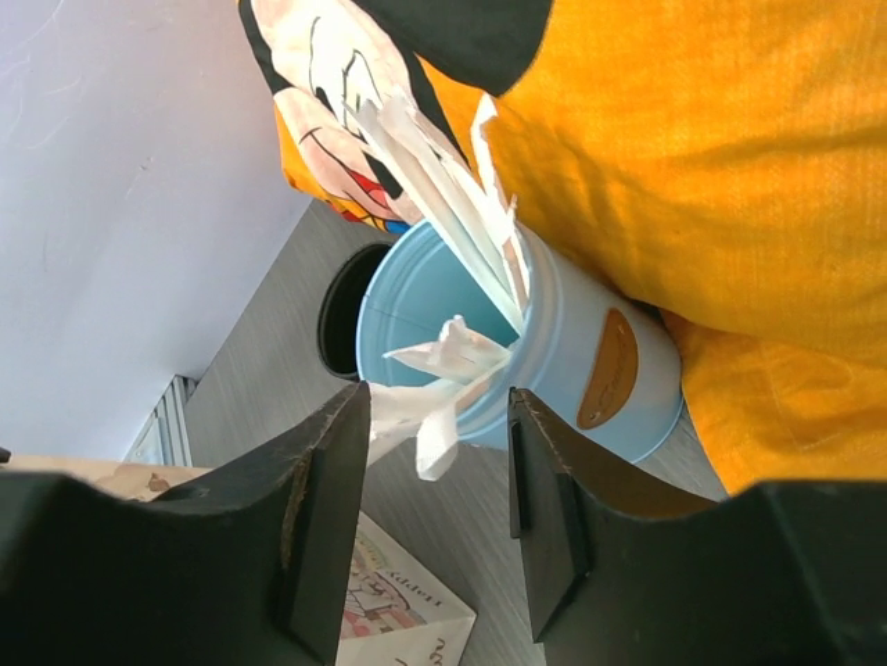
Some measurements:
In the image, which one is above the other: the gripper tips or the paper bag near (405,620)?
The gripper tips.
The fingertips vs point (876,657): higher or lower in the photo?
Higher.
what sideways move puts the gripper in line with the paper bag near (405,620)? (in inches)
0.9 inches left.
